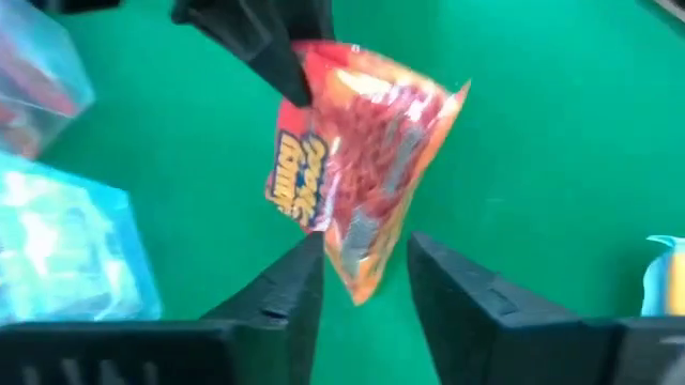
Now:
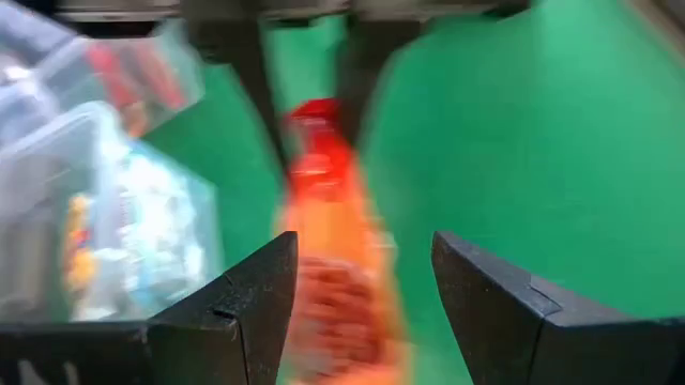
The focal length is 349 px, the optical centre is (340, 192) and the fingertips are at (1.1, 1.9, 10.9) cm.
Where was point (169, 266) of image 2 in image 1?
[76, 287]
